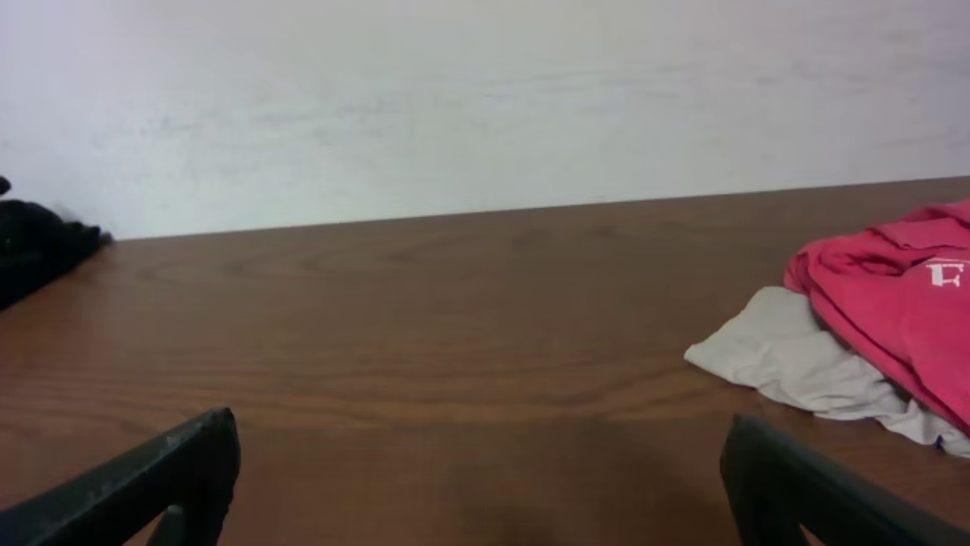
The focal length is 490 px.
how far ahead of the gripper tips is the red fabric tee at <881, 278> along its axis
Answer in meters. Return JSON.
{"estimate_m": 0.228}

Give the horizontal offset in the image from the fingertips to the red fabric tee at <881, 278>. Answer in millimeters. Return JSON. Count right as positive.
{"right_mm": 270}

